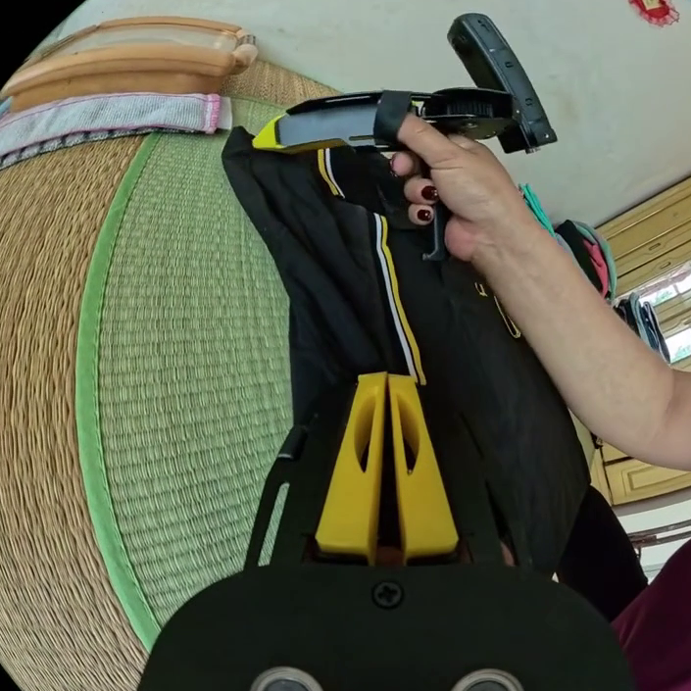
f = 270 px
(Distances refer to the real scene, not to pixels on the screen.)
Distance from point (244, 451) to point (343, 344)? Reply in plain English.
About 0.110 m apart.
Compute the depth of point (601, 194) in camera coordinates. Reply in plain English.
Close to 1.109 m.
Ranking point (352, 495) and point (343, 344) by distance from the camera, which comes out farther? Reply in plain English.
The farther one is point (343, 344).
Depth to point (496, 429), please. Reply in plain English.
Point (496, 429) sits about 0.318 m away.
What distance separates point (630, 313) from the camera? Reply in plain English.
Approximately 0.988 m.
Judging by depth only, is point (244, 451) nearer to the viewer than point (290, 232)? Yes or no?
Yes
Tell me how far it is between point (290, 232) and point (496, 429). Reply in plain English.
roughly 0.338 m
